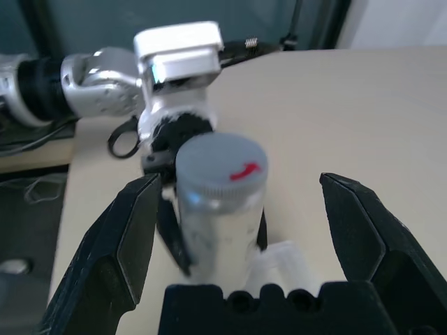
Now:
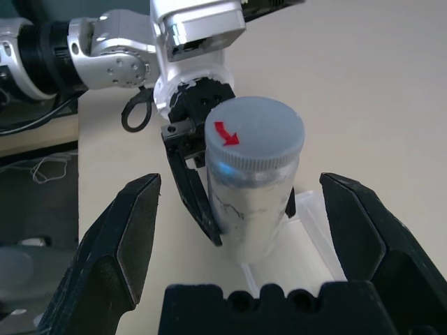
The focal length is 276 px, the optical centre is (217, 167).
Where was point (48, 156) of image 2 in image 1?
[43, 177]
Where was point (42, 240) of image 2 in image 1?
[25, 263]
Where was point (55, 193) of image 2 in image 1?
[46, 215]
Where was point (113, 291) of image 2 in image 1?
on the gripper
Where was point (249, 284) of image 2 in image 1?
hidden
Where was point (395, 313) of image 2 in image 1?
on the gripper
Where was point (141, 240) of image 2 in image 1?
on the gripper
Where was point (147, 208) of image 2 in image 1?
on the gripper
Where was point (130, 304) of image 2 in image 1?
on the gripper
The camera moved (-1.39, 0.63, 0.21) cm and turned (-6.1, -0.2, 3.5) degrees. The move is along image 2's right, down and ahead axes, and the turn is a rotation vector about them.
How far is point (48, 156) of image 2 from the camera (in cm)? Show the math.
Same point in image 1: (43, 177)
Lens distortion: small
Without the rotation = (43, 177) rotated by (6.1, 0.2, -3.5) degrees = (44, 158)
Disparity in x = 44 - 48 = -4 px, too small to triangulate
Estimated depth ≈ 116.5 cm
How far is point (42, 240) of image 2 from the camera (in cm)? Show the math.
Same point in image 1: (25, 263)
Lens distortion: small
Without the rotation = (25, 263) rotated by (6.1, 0.2, -3.5) degrees = (38, 242)
Disparity in x = 38 - 42 = -4 px, too small to triangulate
Estimated depth ≈ 94.0 cm
